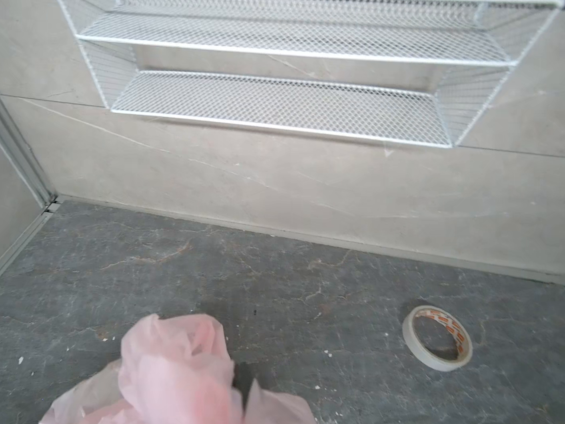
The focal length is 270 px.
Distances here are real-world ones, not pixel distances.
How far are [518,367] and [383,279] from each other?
0.22 m

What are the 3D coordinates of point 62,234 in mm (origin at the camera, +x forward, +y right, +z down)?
(516, -484, 45)

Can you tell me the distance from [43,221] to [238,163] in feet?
1.55

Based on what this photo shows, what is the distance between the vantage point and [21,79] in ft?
1.40

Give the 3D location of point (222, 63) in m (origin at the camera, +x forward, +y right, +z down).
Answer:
(0.394, -0.092, -0.206)

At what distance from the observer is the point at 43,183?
576 millimetres

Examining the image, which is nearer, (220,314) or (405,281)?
(220,314)

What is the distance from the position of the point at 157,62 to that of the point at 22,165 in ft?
1.44

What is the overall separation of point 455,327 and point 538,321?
168 mm

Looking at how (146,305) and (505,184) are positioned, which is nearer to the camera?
(146,305)

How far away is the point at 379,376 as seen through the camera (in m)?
0.44

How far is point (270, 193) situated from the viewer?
1.833 feet

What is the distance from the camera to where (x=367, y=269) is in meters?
0.57

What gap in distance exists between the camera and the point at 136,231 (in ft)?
1.80

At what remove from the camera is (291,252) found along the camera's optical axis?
1.868 feet

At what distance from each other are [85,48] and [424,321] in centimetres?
63.0

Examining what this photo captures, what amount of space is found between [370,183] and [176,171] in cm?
38.2

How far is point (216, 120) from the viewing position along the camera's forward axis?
0.33 metres

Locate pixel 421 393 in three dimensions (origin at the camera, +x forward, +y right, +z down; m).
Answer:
(0.435, 0.201, 0.254)

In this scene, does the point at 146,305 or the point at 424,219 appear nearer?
the point at 146,305

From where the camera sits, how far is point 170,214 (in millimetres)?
592
